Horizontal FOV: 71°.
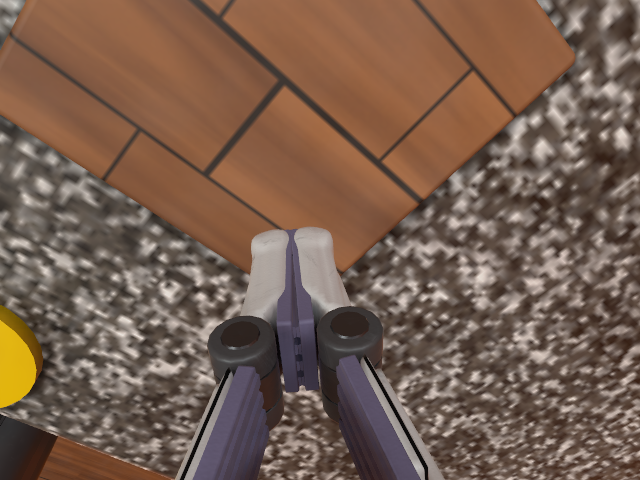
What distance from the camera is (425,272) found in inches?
9.15

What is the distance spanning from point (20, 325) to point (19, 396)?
49mm

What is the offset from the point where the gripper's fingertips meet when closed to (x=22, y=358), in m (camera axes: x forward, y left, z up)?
(0.098, 0.147, -0.048)

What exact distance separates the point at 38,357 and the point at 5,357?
15 mm

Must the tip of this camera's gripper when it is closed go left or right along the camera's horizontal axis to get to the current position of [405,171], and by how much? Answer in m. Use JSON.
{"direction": "right", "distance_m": 0.043}

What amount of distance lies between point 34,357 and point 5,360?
15mm

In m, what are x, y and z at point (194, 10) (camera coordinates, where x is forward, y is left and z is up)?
(0.152, 0.042, 0.077)

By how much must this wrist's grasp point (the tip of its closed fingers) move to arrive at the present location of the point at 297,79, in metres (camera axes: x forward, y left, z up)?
(0.030, 0.001, 0.073)

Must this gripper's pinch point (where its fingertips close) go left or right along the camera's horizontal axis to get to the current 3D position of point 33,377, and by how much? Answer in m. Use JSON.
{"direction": "left", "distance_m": 0.147}

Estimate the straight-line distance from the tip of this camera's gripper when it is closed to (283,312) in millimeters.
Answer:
29

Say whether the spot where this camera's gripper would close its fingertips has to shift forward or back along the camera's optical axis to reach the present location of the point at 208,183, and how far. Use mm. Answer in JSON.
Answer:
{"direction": "forward", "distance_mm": 50}

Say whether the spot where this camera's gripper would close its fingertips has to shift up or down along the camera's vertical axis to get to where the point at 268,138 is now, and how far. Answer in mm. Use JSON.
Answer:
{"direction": "up", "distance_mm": 54}

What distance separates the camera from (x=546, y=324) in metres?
0.26

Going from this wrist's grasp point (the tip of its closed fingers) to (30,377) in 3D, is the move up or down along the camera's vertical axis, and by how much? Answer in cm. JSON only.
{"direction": "down", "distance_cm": 6.0}

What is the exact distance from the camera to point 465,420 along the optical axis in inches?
11.82

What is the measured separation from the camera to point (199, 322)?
0.786 feet

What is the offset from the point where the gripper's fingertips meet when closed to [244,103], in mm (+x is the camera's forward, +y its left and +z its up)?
(34, 21, 65)

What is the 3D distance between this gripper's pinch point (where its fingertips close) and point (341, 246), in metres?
0.07

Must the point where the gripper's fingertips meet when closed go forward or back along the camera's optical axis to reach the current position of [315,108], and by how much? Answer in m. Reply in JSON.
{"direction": "forward", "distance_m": 0.036}

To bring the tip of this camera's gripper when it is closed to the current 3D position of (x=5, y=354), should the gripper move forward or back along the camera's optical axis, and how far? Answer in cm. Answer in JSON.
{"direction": "forward", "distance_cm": 9.6}
